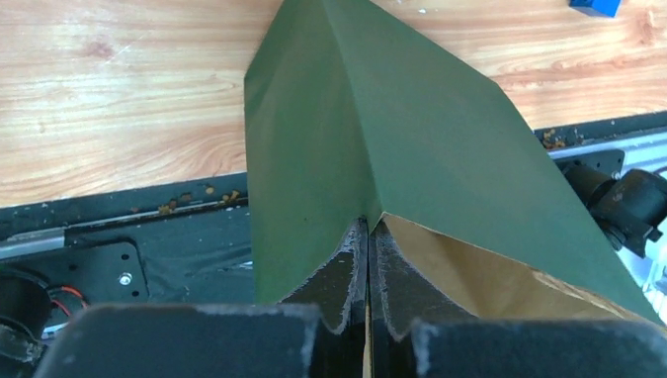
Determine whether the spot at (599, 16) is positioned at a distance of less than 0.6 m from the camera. yes
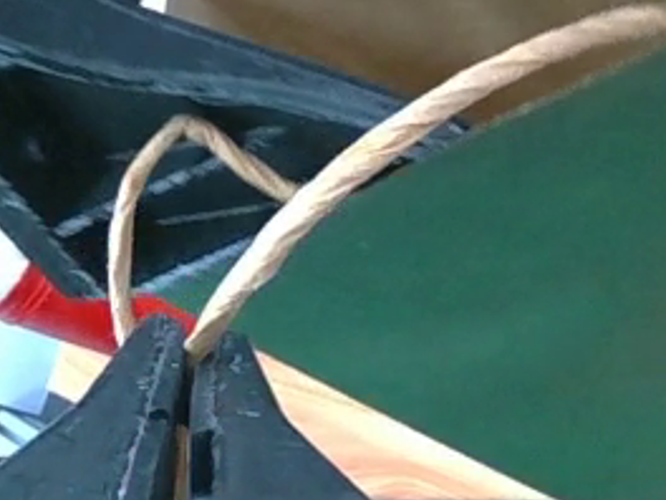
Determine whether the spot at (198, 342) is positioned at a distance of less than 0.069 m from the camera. no
